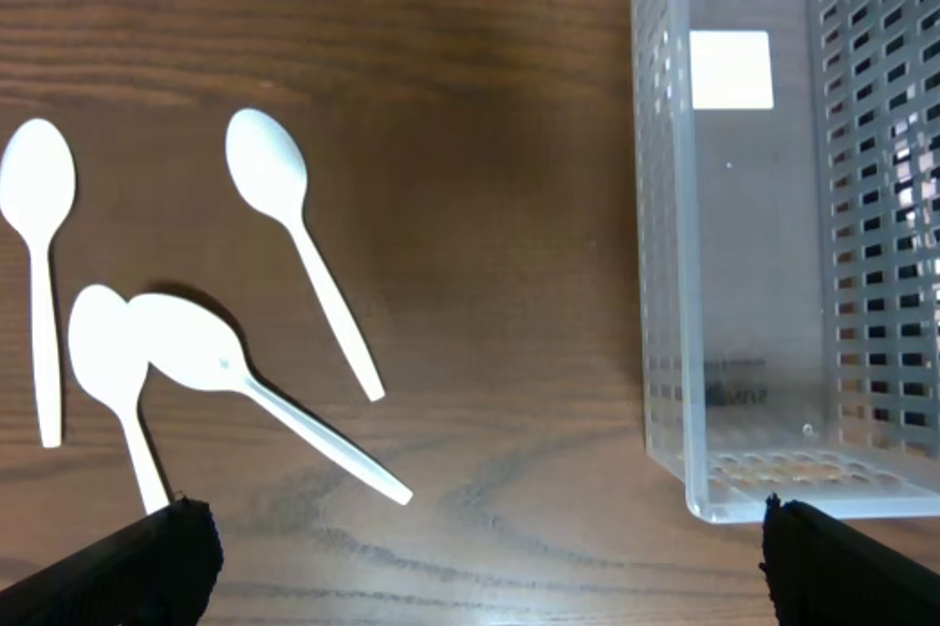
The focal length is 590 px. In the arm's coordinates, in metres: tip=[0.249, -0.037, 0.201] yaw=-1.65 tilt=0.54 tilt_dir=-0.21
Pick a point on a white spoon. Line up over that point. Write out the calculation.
White spoon: at (36, 168)
Where the gripper would land: (450, 422)
Gap right in the image: about -0.215 m
Gap up in the image: about 0.129 m
Image right, in the arm's axes = (cos(yaw), sin(yaw)) = (cos(-1.65), sin(-1.65)) = (-0.079, -0.997)
Image up, in the arm's axes = (-sin(yaw), cos(yaw)) = (0.997, -0.079)
Move = gap right * image right + gap up * image up = -0.215 * (-0.079, -0.997) + 0.129 * (0.997, -0.079) = (0.146, 0.204) m
Goal = tip + move = (0.249, -0.037) + (0.146, 0.204) = (0.395, 0.167) m
Length of the move = sqrt(0.146^2 + 0.204^2) = 0.251 m
Already lined up (within 0.02 m)? 0.251 >= 0.02, so no
